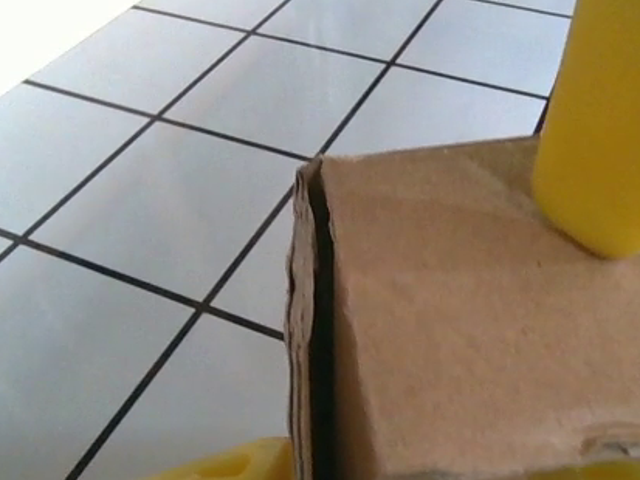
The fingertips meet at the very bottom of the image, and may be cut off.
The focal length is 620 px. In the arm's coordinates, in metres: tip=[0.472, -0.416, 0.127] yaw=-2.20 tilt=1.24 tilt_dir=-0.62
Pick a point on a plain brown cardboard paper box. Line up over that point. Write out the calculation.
Plain brown cardboard paper box: at (470, 353)
Going straight down, the gripper lands at: (412, 471)
Offset right in the picture ≈ 0.006 m
Offset up in the picture ≈ -0.002 m
Picture right, in the arm's axes = (cos(yaw), sin(yaw)) = (cos(-2.20), sin(-2.20)) = (-0.589, -0.808)
Picture up, in the arm's axes = (-sin(yaw), cos(yaw)) = (0.808, -0.589)
Move = offset right * picture right + offset up * picture up = 0.006 * (-0.589, -0.808) + (-0.002) * (0.808, -0.589) = (-0.005, -0.004) m
Goal = tip + move = (0.472, -0.416) + (-0.005, -0.004) = (0.467, -0.420) m
Distance to move = sqrt((-0.005)^2 + (-0.004)^2) = 0.006 m
Lined up already (within 0.02 m)? 0.006 < 0.02, so yes
